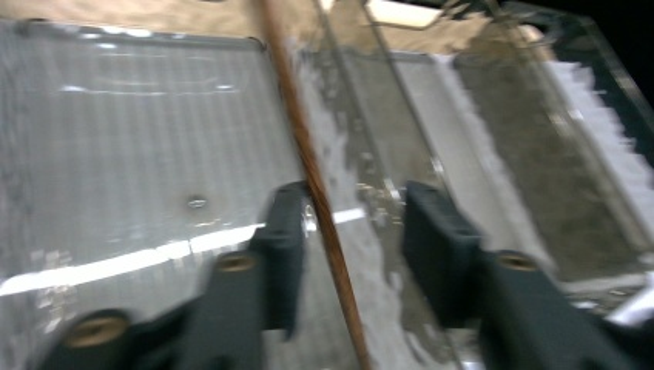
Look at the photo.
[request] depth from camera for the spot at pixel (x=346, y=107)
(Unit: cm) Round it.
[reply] about 18 cm
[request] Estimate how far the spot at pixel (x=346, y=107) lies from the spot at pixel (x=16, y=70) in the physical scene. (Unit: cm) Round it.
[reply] about 18 cm
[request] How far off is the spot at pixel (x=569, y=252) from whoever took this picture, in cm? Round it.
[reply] about 27 cm
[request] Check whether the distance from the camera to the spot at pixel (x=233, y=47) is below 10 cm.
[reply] no
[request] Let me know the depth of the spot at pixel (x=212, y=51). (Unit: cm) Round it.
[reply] about 24 cm
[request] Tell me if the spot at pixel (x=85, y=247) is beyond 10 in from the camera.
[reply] no
